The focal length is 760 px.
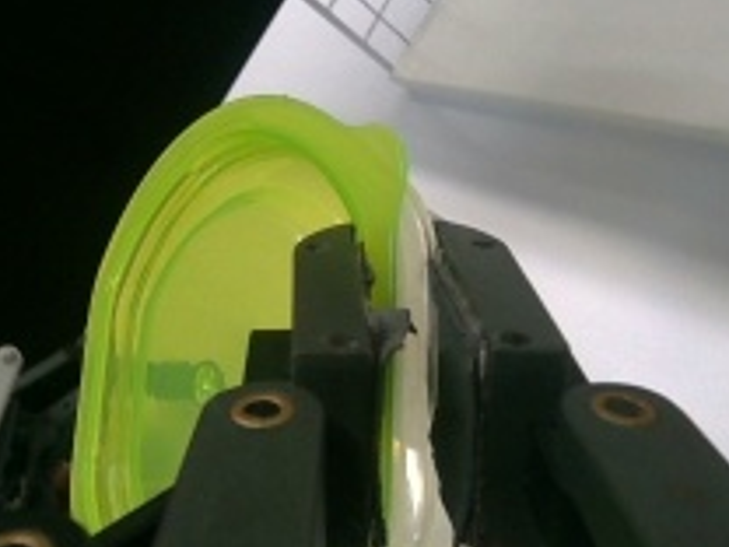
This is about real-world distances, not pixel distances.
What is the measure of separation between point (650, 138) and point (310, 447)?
0.781ft

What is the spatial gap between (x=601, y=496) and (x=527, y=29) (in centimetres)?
29.1

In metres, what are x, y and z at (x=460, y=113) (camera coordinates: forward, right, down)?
(0.353, 0.044, -0.074)

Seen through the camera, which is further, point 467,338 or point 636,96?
point 636,96

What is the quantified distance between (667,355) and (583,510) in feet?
0.610

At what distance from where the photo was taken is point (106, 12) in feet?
3.461

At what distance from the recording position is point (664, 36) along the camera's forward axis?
10.58 inches

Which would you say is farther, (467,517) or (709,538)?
(467,517)

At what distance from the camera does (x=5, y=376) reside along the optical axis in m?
0.319

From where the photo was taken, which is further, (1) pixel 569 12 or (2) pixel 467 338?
(1) pixel 569 12

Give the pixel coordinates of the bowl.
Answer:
(191, 334)

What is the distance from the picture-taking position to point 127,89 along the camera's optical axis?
1.108m

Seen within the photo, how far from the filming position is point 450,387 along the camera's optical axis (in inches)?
3.43

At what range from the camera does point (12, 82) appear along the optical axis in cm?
102.9

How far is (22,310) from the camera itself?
1147 millimetres

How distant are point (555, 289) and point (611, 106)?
6.8 centimetres

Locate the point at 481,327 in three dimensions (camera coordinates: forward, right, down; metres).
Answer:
(0.082, 0.012, 0.006)

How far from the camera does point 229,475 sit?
65 mm
